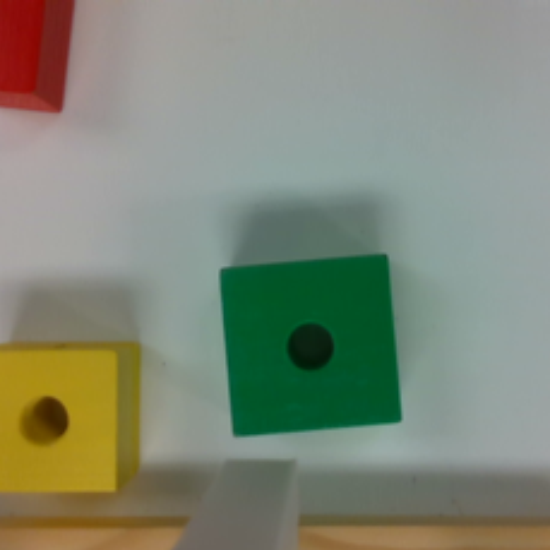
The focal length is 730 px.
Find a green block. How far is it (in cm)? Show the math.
Position in the image: (308, 325)
Edge pixels: (303, 263), (318, 428)
Apparent span = sqrt((318 - 303)^2 + (428 - 263)^2) = 166 px
Real span: about 5.5 cm
Depth = focal length * real span / apparent span = 730 * 5.5 / 166 = 24.2 cm
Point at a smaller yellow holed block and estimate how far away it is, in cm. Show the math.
Position in the image: (56, 404)
Edge pixels: (56, 344), (56, 491)
Apparent span = 491 - 344 = 147 px
Real span: about 4.8 cm
Depth = focal length * real span / apparent span = 730 * 4.8 / 147 = 23.8 cm
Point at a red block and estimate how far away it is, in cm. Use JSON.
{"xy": [13, 49], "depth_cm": 24.5}
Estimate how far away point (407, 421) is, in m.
0.273
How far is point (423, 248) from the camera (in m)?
0.273
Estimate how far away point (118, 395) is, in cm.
24.6
